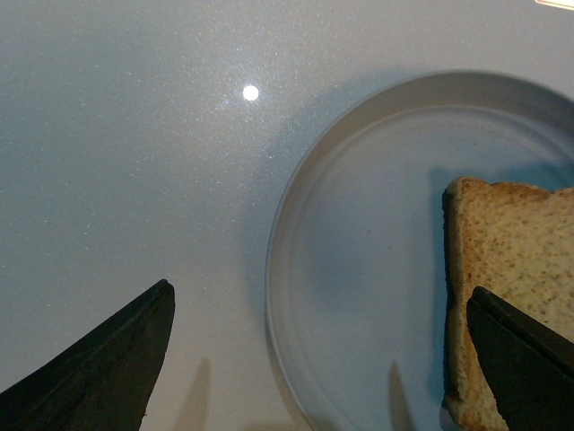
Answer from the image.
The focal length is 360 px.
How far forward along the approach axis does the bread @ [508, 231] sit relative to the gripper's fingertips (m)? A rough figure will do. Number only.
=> 0.06
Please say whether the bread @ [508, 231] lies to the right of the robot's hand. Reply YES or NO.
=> YES
